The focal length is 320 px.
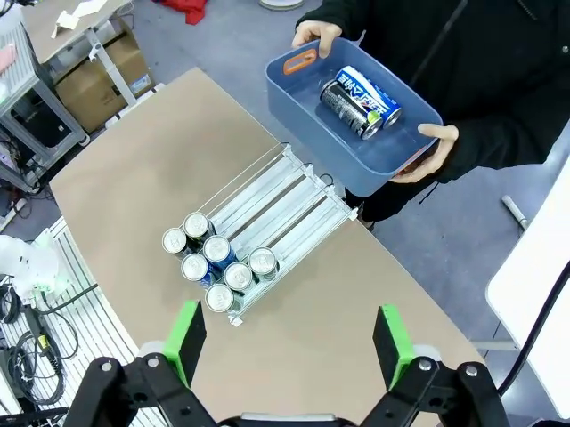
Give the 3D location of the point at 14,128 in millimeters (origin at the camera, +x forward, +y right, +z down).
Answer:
(1271, -1496, -524)

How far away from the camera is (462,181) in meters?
1.789

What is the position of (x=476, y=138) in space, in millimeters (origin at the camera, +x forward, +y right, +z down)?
(473, 334, -146)

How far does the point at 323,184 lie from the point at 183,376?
687 millimetres

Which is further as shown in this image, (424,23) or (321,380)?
(321,380)

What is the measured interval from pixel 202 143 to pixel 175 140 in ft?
0.265

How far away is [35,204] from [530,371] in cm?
338.4

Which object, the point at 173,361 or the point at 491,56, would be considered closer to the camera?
the point at 173,361

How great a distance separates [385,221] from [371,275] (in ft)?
3.616

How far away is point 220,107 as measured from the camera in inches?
33.71

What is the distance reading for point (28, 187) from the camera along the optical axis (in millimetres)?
1601

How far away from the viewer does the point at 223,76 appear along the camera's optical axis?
197.0cm

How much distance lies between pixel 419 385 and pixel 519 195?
2295 millimetres

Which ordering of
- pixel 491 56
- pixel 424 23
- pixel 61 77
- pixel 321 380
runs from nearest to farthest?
pixel 491 56, pixel 424 23, pixel 321 380, pixel 61 77

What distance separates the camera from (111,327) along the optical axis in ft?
2.631

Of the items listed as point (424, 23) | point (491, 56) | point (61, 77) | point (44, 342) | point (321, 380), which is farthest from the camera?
point (61, 77)

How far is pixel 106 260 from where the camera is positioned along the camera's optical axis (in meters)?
0.727

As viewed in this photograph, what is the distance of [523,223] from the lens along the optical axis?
164.2 cm

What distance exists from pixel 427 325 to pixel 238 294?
1.444 ft

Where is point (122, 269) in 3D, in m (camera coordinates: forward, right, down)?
(0.721, -0.400, 0.116)

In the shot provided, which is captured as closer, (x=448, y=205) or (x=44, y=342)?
(x=44, y=342)

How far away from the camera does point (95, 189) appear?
2.583ft

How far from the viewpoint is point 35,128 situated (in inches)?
64.41
